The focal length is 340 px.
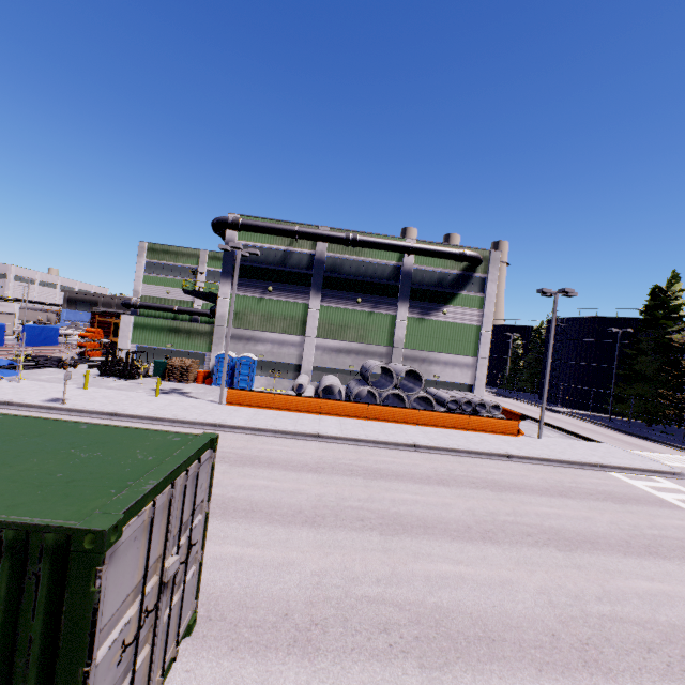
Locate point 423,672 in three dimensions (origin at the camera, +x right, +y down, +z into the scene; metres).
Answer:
(1.26, 5.16, 5.36)

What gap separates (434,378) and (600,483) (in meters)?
16.5

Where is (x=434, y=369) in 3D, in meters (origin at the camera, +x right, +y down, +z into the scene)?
(8.44, 2.52, 31.58)

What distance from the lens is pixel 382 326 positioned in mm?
31297

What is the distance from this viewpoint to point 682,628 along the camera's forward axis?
23.0 ft

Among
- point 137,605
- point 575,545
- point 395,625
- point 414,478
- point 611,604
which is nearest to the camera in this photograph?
point 137,605

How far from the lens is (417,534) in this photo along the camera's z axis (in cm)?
941

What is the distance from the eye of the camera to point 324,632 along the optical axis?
5.89 metres

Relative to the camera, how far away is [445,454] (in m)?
17.3

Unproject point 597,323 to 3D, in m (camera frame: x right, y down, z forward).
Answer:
(32.61, -2.39, 43.75)

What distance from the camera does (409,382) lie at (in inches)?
1110

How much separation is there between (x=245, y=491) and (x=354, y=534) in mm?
3767

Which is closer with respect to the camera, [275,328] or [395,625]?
[395,625]

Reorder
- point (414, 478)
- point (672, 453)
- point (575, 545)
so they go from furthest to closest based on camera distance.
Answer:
point (672, 453) → point (414, 478) → point (575, 545)

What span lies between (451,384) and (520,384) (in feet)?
112

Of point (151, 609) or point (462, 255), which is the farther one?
point (462, 255)

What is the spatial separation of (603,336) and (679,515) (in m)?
36.9

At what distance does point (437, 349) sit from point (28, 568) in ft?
103

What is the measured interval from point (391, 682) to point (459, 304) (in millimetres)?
29702

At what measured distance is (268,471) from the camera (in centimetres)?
1251

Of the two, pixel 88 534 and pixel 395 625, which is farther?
pixel 395 625

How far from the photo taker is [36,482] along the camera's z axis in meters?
2.65

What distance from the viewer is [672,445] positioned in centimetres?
2670
